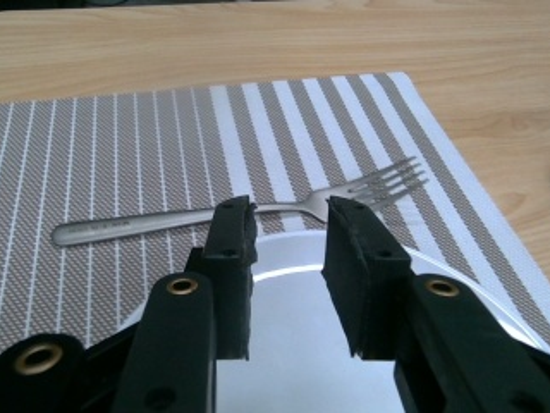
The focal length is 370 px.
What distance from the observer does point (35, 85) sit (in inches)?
9.52

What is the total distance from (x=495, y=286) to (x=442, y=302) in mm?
155

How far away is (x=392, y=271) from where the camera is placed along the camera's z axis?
75 millimetres

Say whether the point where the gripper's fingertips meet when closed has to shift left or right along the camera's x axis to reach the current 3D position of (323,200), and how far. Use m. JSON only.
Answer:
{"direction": "right", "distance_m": 0.024}

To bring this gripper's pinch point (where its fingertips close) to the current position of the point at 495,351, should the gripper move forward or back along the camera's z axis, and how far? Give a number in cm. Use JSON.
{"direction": "back", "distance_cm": 5.8}

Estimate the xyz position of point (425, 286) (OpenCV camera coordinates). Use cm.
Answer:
(2.8, 1.5, 7.1)

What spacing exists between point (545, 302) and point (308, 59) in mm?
218

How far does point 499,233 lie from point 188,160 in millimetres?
182

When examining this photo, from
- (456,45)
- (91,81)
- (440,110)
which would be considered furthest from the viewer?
(456,45)

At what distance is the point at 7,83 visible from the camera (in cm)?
24.0

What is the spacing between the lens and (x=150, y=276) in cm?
17.6

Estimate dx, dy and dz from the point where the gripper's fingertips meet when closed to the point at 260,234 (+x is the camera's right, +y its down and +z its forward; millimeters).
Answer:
(-11, 7, 82)

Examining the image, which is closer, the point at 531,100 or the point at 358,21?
the point at 531,100

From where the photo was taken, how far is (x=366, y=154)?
0.239m

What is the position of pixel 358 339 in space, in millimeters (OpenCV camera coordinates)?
(17, 28, 80)

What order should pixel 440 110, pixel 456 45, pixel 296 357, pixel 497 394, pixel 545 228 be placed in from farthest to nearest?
pixel 456 45 → pixel 440 110 → pixel 545 228 → pixel 296 357 → pixel 497 394

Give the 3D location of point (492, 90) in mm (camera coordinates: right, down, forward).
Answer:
(165, -89, 293)

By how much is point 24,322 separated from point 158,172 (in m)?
0.099

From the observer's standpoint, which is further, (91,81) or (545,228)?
(91,81)

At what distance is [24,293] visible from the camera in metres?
0.164

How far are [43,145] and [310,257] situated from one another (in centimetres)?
17.0

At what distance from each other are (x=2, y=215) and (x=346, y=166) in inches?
7.57

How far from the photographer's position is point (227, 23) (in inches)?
12.14

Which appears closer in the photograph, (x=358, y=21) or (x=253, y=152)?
(x=253, y=152)

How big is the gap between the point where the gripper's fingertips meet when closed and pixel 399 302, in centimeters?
4.5

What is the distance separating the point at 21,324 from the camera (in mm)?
156

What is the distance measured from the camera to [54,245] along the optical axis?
0.179m
